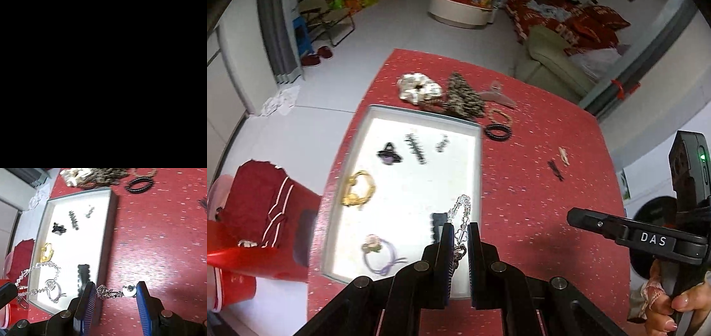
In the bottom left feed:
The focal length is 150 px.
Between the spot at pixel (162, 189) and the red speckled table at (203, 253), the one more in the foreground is the red speckled table at (203, 253).
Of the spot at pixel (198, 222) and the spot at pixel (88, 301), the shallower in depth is the spot at pixel (88, 301).
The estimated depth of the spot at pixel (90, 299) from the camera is 101 mm.
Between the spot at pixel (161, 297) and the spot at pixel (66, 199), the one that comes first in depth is the spot at pixel (161, 297).
